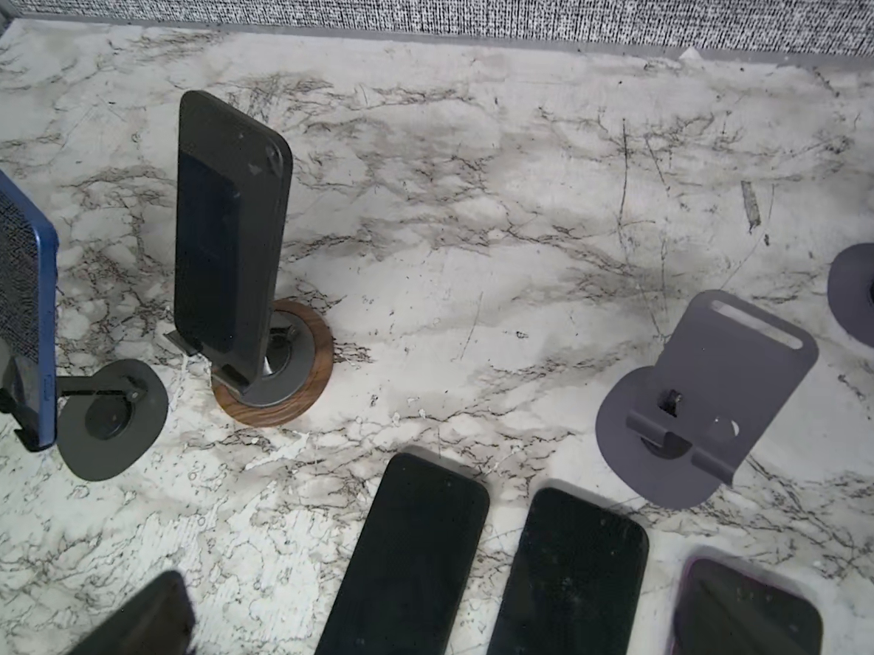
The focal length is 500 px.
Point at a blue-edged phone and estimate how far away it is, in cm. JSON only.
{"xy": [17, 238], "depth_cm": 25.0}
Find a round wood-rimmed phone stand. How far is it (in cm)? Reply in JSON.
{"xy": [263, 417], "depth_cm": 35.8}
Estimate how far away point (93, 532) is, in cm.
34.5
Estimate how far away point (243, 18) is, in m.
0.539
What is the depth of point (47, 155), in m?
0.507
